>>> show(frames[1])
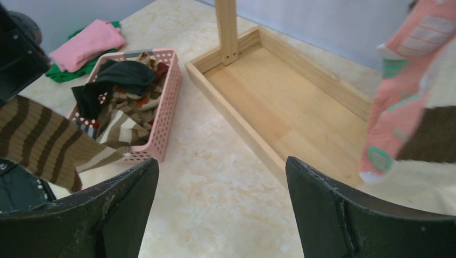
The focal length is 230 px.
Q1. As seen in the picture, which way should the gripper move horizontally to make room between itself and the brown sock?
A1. right

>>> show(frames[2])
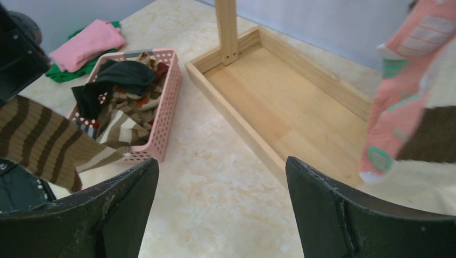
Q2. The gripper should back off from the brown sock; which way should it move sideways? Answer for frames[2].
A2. right

